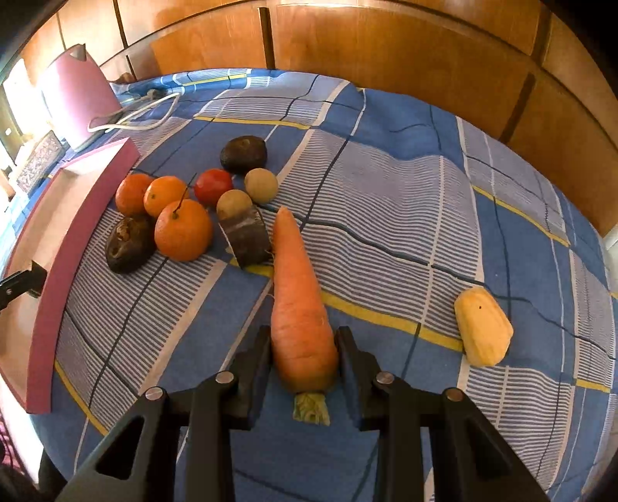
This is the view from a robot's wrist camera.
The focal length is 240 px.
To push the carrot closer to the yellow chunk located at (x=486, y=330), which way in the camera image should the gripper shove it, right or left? right
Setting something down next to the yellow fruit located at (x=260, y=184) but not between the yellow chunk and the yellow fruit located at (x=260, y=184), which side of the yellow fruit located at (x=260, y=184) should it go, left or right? left
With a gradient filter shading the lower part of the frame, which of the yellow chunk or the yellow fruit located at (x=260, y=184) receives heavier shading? the yellow chunk
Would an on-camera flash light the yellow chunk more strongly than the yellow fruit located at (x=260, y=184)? yes
